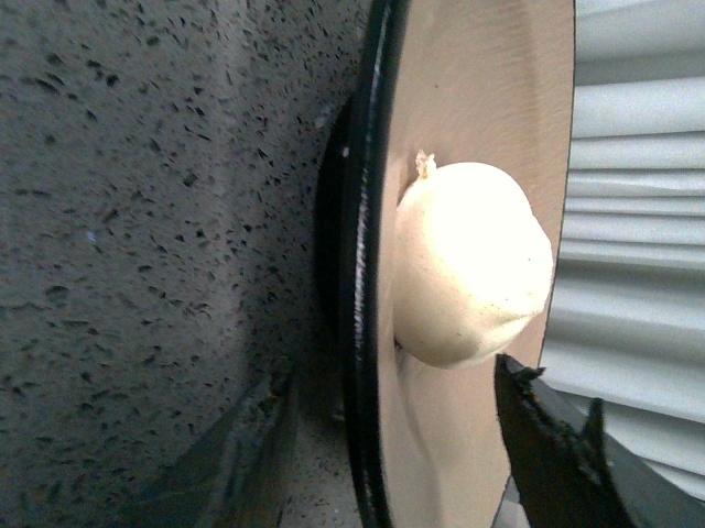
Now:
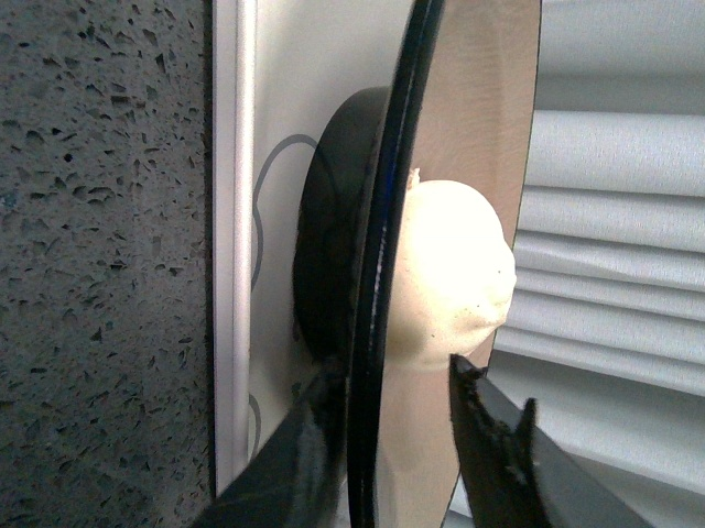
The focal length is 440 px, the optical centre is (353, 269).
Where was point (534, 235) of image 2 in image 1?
[608, 173]
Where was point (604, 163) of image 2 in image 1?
[655, 117]
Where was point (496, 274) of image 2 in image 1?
moved
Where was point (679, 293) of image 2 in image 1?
out of view
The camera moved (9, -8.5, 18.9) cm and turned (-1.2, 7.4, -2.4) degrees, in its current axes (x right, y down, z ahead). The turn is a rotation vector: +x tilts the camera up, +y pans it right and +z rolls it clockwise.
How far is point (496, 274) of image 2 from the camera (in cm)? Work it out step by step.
Same point in image 1: it moved, so can't triangulate
Depth ≈ 12.0 cm
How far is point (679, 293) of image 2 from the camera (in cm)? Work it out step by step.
Same point in image 1: out of view, so can't triangulate
Depth ≈ 30.7 cm
